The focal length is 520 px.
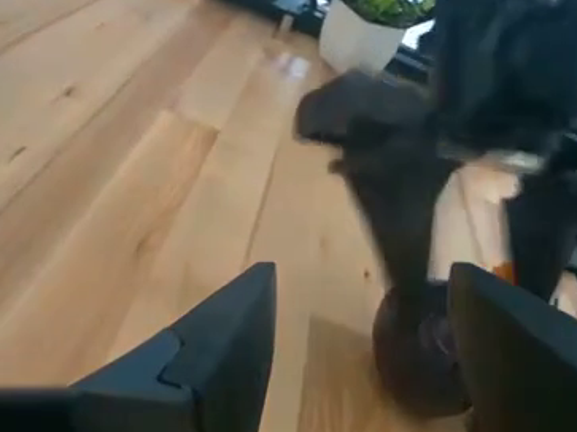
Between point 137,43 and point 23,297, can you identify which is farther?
point 137,43

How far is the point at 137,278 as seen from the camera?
26.1 cm

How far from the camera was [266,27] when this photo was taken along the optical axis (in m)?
0.591

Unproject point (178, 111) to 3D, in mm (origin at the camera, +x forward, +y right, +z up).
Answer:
(388, -81, 78)

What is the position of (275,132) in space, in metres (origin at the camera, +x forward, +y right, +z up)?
(0.417, -0.009, 0.068)

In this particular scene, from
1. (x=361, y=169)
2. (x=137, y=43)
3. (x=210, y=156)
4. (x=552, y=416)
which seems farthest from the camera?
(x=137, y=43)

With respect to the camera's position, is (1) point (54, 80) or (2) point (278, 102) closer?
(1) point (54, 80)

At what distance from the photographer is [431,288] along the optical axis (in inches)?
9.02

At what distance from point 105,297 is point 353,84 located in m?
0.150

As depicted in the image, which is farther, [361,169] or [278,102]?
[278,102]

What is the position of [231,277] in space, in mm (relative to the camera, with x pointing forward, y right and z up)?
(284, -30, -33)

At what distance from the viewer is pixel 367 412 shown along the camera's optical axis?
0.249 meters

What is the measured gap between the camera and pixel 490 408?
0.085 meters

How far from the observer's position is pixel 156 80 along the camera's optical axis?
16.10 inches

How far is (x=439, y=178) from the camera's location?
206 mm

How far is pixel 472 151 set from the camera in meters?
0.223

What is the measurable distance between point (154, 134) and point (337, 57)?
27.7 cm

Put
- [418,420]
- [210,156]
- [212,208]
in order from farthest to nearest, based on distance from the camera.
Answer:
[210,156] → [212,208] → [418,420]

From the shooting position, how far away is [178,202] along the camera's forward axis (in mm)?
313

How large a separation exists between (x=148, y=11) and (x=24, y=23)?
0.430ft

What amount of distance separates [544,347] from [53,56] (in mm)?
400

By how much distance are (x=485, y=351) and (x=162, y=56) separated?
1.364 feet

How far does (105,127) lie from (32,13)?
155 mm
